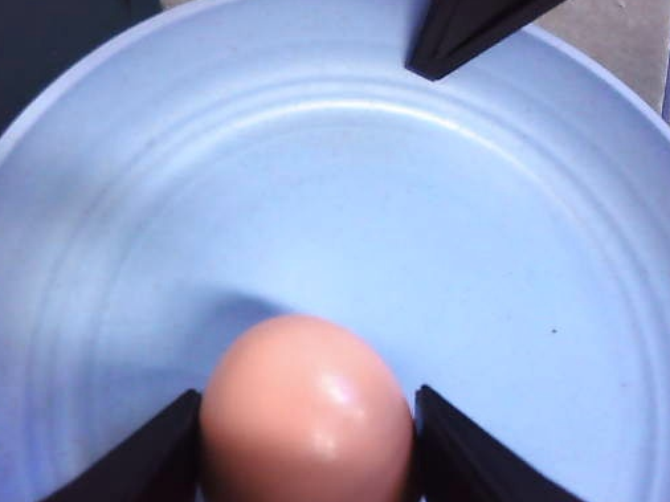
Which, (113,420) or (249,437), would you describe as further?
(113,420)

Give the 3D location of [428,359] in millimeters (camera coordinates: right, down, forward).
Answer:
(26, 31, 170)

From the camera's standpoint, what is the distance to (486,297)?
0.179 m

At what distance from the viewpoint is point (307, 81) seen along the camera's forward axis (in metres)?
0.176

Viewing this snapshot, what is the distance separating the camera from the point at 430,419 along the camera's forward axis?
11.0 centimetres

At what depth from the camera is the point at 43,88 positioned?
0.245 metres

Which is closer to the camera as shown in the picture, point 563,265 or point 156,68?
point 156,68

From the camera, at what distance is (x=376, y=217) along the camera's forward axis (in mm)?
180

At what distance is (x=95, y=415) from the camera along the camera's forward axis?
0.146 meters

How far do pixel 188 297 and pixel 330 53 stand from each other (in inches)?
3.14

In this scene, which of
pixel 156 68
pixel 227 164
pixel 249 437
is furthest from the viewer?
pixel 227 164

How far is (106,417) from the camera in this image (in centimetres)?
14.7

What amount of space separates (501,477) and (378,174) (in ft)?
0.364

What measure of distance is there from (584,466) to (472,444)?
0.088 m

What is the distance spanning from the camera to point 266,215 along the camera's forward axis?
17.4 cm

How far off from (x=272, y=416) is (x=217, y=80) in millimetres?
97

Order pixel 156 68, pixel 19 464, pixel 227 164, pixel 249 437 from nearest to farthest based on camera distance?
pixel 249 437
pixel 19 464
pixel 156 68
pixel 227 164

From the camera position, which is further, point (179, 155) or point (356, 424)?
point (179, 155)

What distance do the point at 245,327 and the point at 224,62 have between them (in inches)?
2.84

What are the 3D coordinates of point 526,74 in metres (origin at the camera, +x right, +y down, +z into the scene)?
(0.056, -0.051, 0.178)

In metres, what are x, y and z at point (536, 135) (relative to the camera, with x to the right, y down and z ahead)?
(0.061, -0.035, 0.185)

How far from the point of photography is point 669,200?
6.93 inches

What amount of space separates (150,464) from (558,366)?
0.414ft
